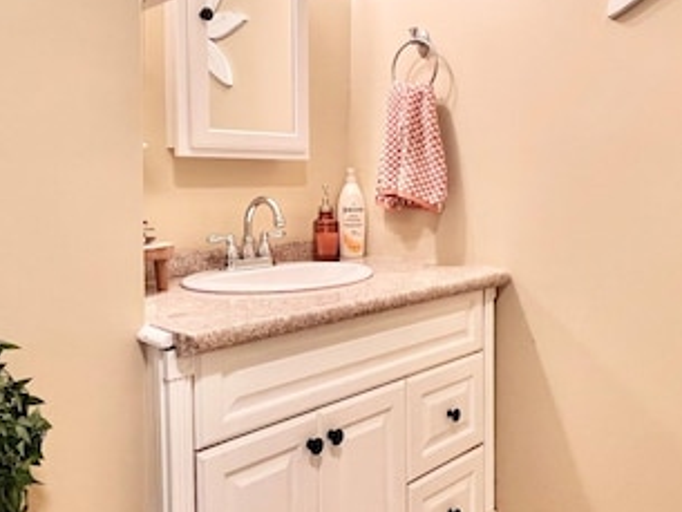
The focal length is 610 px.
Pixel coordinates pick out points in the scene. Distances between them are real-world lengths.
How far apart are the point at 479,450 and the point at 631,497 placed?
0.39 metres

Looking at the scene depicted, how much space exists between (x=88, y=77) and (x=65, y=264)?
1.00 feet

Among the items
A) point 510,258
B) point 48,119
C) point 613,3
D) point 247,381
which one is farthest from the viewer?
point 510,258

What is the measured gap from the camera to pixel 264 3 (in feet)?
5.68

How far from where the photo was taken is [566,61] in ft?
4.86

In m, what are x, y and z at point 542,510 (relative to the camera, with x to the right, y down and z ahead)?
(0.55, 0.68, 1.66)

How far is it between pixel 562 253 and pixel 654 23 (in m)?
0.59

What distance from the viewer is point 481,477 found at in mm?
1699

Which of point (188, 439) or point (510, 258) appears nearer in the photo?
point (188, 439)

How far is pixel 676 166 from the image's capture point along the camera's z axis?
4.37ft

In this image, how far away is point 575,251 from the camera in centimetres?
152

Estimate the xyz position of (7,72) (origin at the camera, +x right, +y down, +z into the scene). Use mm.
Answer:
(-487, -274, 917)

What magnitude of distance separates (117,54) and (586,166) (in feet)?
3.57

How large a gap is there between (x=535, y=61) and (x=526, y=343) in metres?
0.75

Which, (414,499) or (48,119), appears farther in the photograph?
(414,499)

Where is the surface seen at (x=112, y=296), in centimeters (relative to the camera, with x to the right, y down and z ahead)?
(-38, 6, 107)

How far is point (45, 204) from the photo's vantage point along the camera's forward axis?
976 millimetres

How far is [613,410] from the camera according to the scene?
4.90 ft

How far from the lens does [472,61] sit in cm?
166

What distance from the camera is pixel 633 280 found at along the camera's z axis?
143cm

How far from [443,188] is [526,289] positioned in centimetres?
36

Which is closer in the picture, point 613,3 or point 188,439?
point 188,439

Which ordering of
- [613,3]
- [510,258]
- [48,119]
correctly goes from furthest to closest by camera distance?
1. [510,258]
2. [613,3]
3. [48,119]
